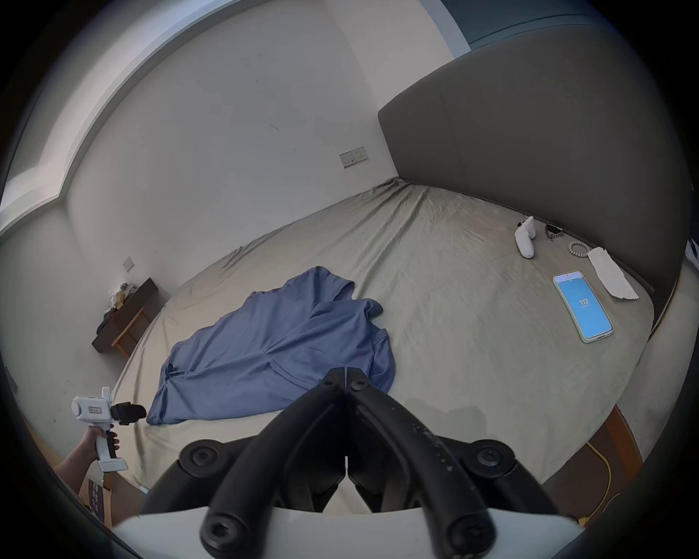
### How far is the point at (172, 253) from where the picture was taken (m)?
1.275 metres from the camera.

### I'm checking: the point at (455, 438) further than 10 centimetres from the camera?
yes

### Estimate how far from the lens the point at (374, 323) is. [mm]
Roughly 368 millimetres.

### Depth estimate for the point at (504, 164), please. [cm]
41.6 centimetres or so.

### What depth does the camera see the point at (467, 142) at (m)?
Estimated at 0.506 metres.

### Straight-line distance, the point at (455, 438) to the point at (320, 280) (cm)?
It comes to 46.2 centimetres.

